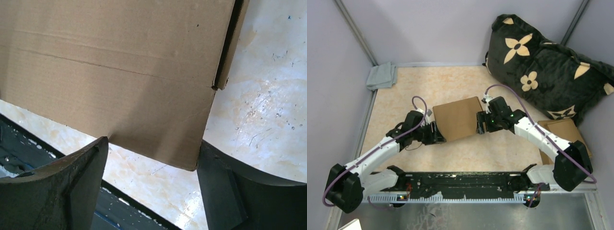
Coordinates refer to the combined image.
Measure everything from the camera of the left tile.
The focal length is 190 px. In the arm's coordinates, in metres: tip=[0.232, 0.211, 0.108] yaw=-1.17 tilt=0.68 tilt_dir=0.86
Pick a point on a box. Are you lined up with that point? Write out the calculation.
Box: pixel (120, 62)
Spot straight below the gripper: (148, 142)
Offset right in the image ≈ -0.022 m
Offset up in the image ≈ 0.060 m
Image right, in the arm's axes = (cos(yaw), sin(yaw)) = (cos(-1.17), sin(-1.17)) = (0.390, -0.921)
Image up, in the arm's axes = (-sin(yaw), cos(yaw)) = (0.921, 0.390)
Move = offset right × image right + offset up × image up = -0.022 × (0.390, -0.921) + 0.060 × (0.921, 0.390) = (0.047, 0.044) m
Target = tip + move = (0.232, 0.211) + (0.047, 0.044) = (0.279, 0.255) m
Distance to move = √(0.047² + 0.044²) = 0.064 m
Lined up (within 0.02 m)? 0.064 ≥ 0.02, so no
